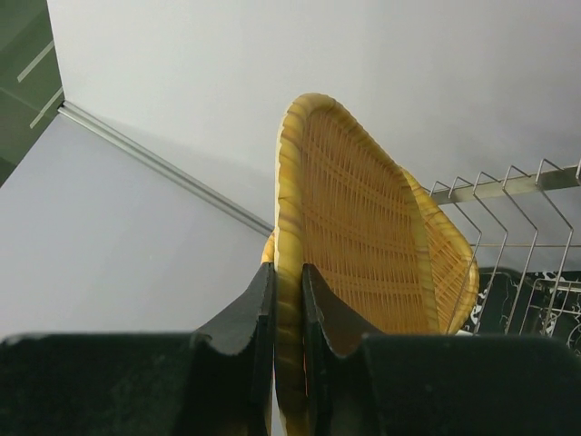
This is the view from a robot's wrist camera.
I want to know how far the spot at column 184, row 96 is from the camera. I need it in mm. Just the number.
622

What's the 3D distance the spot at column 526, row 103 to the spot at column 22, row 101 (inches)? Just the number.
105.2

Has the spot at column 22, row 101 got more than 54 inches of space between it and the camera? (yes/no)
Yes

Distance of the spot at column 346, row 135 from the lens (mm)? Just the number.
217

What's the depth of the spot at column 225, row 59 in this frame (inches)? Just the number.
19.6

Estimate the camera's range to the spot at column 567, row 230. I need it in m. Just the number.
0.514

